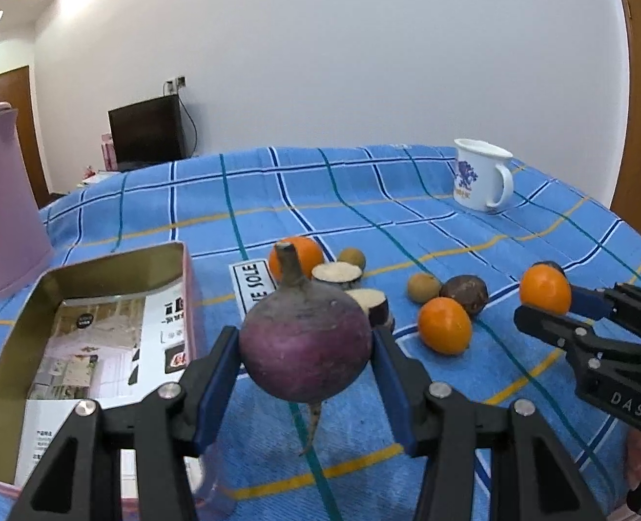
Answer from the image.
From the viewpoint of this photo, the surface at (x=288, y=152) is 44.3 cm away.
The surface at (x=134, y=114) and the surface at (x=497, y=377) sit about 222.2 cm from each other.
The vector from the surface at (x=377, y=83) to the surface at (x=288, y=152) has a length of 102.5 cm.
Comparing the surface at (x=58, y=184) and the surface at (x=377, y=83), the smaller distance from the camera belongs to the surface at (x=377, y=83).
